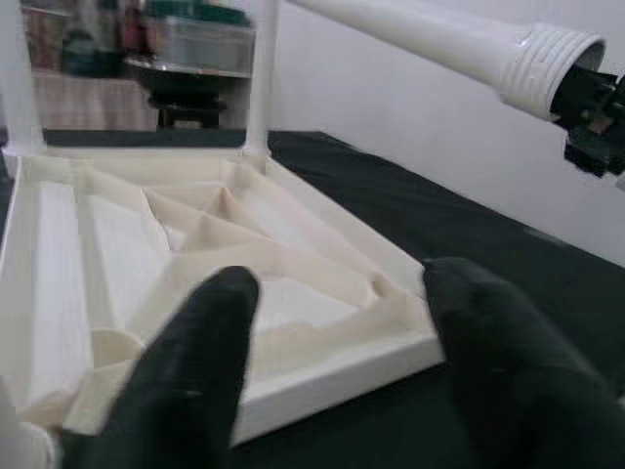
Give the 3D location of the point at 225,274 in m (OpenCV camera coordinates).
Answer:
(-0.022, 0.010, 0.097)

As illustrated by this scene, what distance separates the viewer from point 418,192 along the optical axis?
0.785 metres

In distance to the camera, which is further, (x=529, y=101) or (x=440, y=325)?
(x=529, y=101)

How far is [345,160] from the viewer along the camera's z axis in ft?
2.949

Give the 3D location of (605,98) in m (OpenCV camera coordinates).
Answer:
(0.202, -0.094, 0.277)

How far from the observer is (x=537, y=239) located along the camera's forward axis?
65.8 centimetres

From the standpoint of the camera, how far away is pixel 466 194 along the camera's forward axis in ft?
2.690

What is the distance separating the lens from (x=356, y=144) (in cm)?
102.1

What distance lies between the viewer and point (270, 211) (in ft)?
1.654

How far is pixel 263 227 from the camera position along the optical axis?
0.467m

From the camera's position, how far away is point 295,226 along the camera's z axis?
0.477 metres

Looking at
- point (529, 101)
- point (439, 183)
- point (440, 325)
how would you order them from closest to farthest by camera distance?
point (440, 325), point (529, 101), point (439, 183)

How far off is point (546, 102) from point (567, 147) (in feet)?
0.123

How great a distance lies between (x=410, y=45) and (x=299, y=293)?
261mm

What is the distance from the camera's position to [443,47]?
35.4 centimetres

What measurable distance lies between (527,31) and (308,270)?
273mm

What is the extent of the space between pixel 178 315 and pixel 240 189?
0.506m

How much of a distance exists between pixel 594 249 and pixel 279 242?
53.9 centimetres

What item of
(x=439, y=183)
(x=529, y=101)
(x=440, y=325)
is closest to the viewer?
(x=440, y=325)

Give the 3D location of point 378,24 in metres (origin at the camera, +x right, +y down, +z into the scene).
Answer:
(0.062, -0.208, 0.398)
